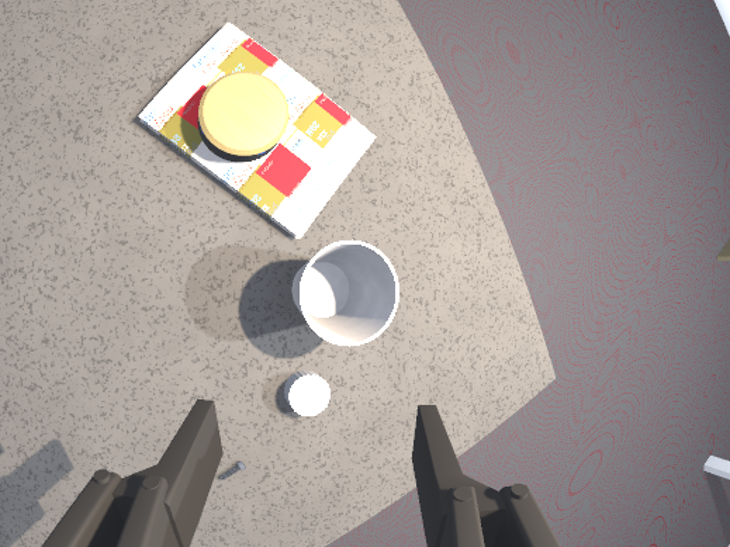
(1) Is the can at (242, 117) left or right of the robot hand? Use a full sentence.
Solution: The side of the gripper that the can at (242, 117) is on is the left.
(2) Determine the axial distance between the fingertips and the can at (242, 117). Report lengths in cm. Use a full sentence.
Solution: Only counting the approach direction, the can at (242, 117) is forward of the fingertip plane by 28.7 centimetres.
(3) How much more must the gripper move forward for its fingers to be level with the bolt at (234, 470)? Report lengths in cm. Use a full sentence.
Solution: The gripper's remaining advance to be level with the bolt at (234, 470) is 21.9 centimetres.
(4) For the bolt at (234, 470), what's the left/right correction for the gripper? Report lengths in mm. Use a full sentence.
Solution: Measured sideways from the fingers, the position of the bolt at (234, 470) is 108 millimetres left.
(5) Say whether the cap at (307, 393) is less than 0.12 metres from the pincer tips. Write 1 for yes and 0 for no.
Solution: 0
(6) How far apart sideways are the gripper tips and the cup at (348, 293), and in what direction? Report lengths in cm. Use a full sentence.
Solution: Laterally, the cup at (348, 293) lies away from the gripper tips by 1.0 centimetres right.
